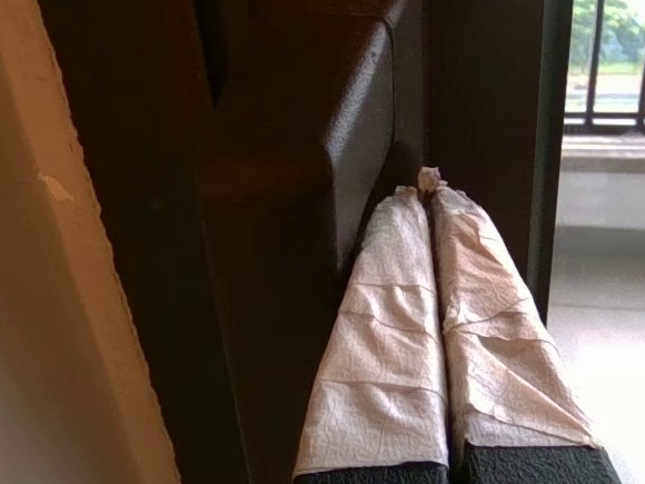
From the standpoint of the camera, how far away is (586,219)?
5.990 feet

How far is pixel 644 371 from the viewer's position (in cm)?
146.8

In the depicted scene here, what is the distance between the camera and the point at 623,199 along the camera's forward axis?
1765 millimetres

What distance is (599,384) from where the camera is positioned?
1.45 meters

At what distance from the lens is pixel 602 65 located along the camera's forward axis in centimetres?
174.2

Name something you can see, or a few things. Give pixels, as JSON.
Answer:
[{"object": "brown handle block", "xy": [314, 146]}]

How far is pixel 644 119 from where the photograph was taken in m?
1.76

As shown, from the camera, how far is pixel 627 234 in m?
1.81
